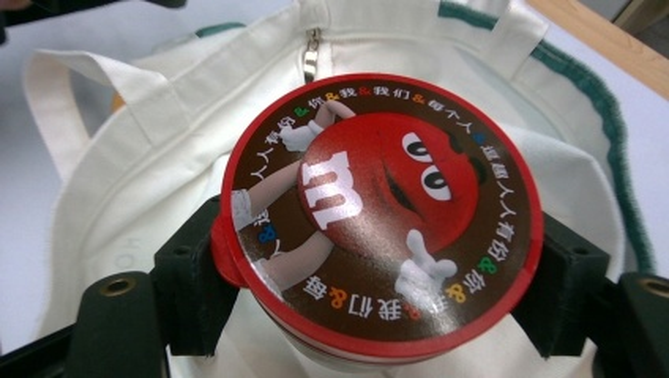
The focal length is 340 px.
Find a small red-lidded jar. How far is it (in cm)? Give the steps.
Pixel: (377, 232)
Edges: (265, 111), (493, 324)
Apparent size = √((493 - 265)² + (324 - 111)²) = 312 px
Actual size ≈ 6.9 cm
Distance = focal length × actual size / apparent size = 340 × 6.9 / 312 = 7.5 cm
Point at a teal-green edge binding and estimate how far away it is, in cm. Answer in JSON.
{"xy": [556, 59], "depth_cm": 17.0}
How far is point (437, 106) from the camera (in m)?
0.090
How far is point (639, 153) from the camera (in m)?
0.266
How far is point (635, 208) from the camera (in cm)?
13.7
